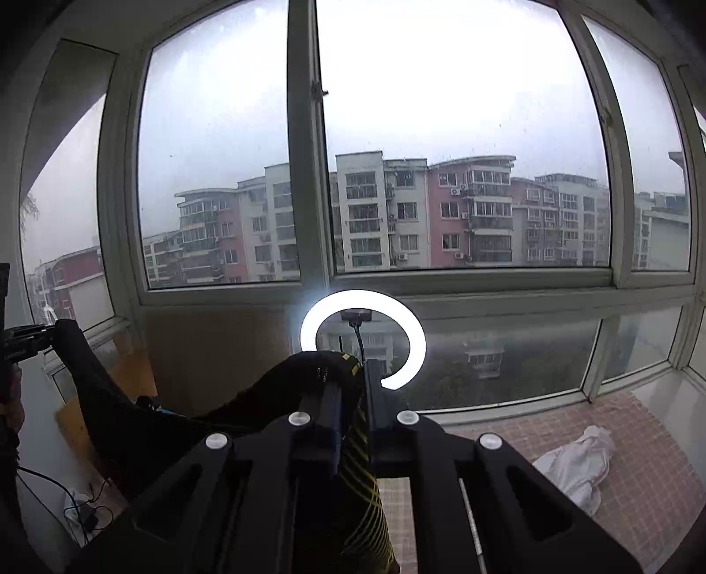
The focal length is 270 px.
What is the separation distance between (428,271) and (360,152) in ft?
0.975

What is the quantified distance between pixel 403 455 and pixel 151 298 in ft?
2.867

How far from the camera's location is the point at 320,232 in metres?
0.537

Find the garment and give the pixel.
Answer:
[358, 459]

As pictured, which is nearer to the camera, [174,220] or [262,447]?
[262,447]

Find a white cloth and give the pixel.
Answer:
[578,464]

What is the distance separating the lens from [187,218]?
0.598m

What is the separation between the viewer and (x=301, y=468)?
6.4 centimetres

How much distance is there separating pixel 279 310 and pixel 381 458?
557mm

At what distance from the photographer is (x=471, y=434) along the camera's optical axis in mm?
607

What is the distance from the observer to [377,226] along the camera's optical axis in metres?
0.573

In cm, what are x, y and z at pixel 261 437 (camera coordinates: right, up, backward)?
(-2.7, -4.2, -6.9)

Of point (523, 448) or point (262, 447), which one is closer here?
point (262, 447)

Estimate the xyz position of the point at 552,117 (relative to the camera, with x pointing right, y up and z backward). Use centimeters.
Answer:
(49.4, 44.1, -42.6)

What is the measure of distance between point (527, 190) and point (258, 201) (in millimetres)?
624

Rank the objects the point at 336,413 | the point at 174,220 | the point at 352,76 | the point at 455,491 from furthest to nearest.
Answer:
the point at 174,220
the point at 352,76
the point at 336,413
the point at 455,491

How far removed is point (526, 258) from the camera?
21.90 inches

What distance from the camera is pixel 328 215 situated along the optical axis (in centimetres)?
55.9

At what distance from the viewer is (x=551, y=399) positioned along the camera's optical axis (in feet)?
2.100
